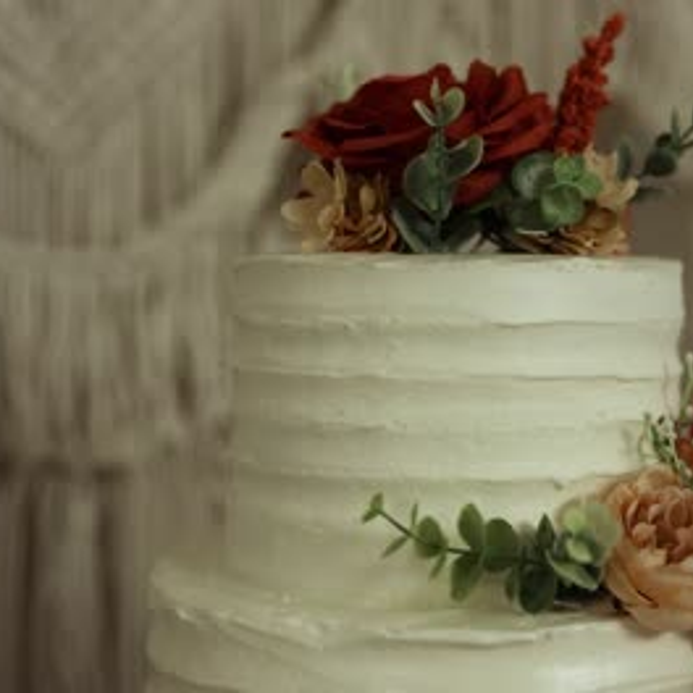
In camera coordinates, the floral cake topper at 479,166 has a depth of 871 mm.
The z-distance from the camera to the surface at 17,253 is 1090 mm.
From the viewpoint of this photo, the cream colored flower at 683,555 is 808 mm away.
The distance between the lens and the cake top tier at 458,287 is 824 mm.
